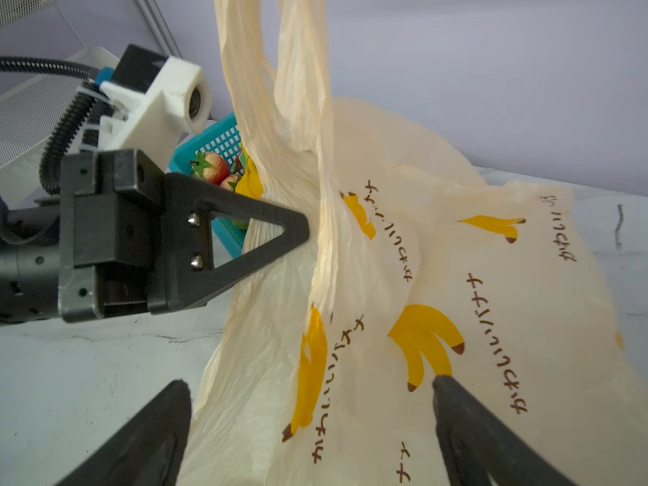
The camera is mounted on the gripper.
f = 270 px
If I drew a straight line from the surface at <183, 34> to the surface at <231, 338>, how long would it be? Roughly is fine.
697 millimeters
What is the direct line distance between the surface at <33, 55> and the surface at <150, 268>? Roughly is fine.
615 millimeters
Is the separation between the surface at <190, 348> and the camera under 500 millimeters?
yes
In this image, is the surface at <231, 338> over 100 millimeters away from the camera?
yes
